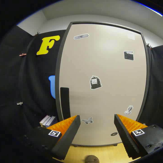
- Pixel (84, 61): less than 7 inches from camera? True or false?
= False
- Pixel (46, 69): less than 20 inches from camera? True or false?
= False
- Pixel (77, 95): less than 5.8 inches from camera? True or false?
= False
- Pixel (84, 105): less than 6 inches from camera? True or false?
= False
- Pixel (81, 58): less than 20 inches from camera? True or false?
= True
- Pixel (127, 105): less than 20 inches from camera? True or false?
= True
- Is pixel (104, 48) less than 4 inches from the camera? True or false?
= False
